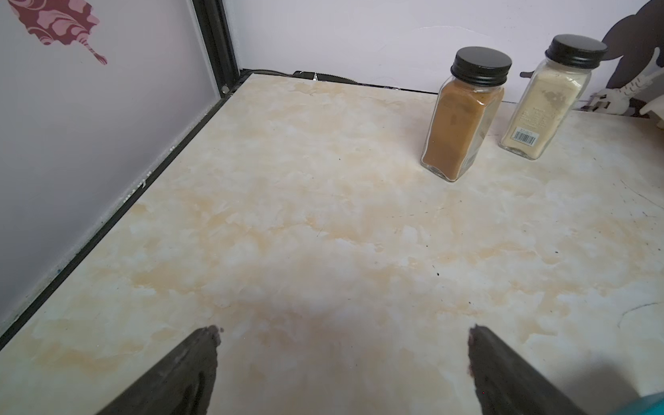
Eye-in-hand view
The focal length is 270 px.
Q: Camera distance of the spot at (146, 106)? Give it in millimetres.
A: Approximately 317 mm.
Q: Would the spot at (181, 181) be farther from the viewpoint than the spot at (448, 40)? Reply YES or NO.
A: NO.
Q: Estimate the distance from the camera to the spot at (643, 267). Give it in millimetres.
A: Approximately 207 mm.
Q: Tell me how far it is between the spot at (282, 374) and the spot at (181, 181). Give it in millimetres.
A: Approximately 187 mm.
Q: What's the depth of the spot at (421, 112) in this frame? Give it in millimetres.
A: Approximately 342 mm.
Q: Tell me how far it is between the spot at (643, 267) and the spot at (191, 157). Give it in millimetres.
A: Approximately 409 mm.
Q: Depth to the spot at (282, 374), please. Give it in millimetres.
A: Approximately 159 mm.
